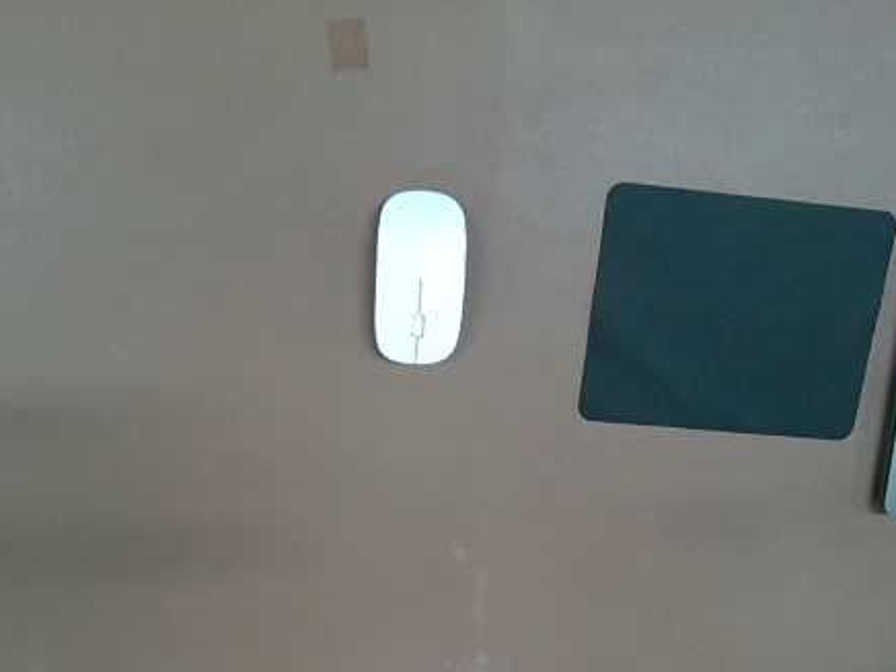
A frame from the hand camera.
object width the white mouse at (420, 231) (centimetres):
5.7
